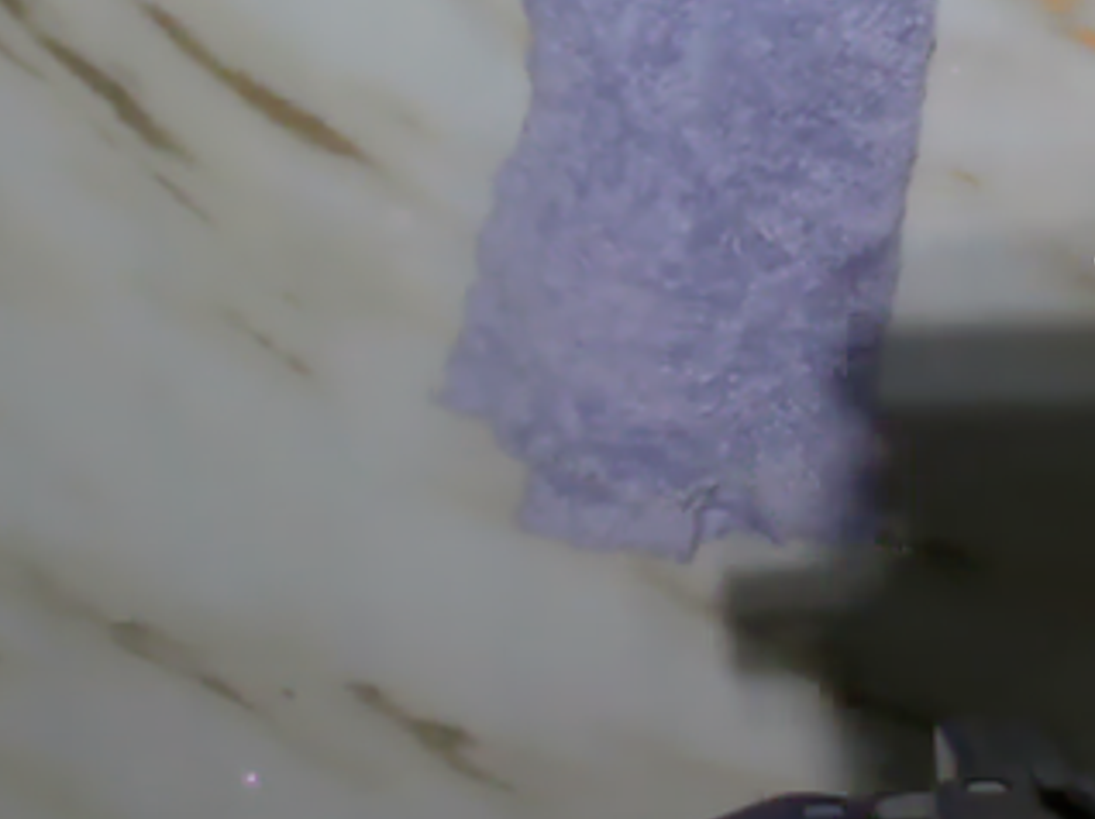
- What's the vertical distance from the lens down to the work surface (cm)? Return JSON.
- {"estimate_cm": 41.4}
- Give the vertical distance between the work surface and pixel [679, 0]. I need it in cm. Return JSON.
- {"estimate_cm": 3.8}
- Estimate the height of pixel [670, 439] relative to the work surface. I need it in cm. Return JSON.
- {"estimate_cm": 2.5}
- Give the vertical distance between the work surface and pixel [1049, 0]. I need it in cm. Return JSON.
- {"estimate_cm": 0.0}
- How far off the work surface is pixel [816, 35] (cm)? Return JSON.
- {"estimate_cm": 3.7}
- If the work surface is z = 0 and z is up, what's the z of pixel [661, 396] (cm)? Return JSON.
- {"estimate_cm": 2.5}
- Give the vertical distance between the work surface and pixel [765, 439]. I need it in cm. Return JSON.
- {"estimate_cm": 1.9}
